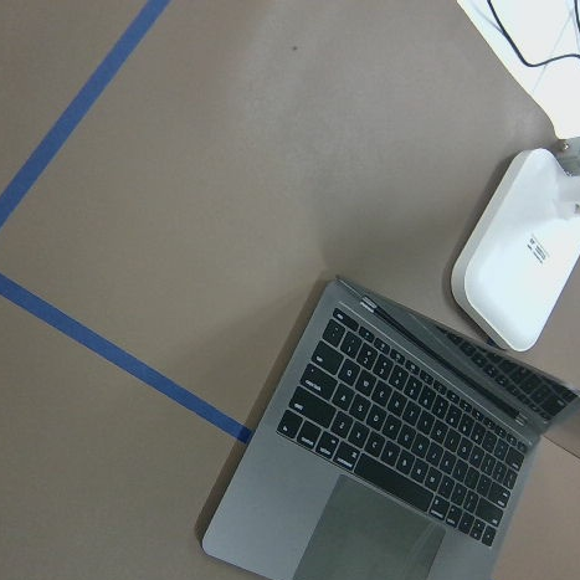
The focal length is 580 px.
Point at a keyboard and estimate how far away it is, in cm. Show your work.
Pixel: (368, 410)
Edges: (380, 487), (438, 380)
Size in the image = √((438 - 380)² + (487 - 380)²) = 122 px
Physical size ≈ 10.2 cm
Distance from the camera = focal length × physical size / size in the image = 580 × 10.2 / 122 = 48.5 cm
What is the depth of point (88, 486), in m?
0.35
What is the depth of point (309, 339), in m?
0.42
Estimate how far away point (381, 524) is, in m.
0.46
